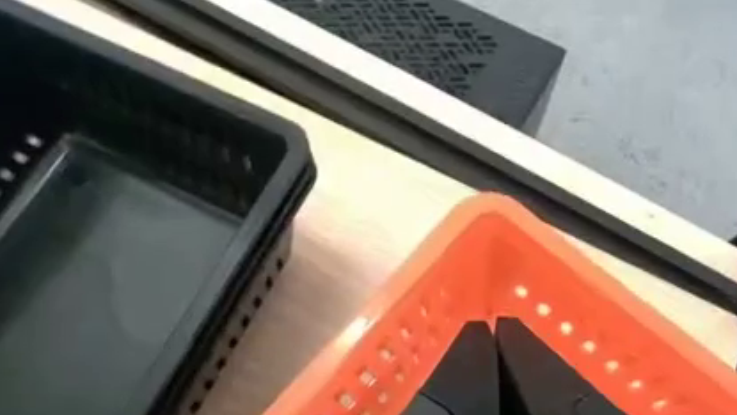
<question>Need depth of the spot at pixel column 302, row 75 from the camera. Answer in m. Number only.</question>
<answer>0.269</answer>
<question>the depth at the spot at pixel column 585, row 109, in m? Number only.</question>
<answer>1.230</answer>
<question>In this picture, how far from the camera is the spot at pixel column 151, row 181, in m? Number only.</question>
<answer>0.215</answer>
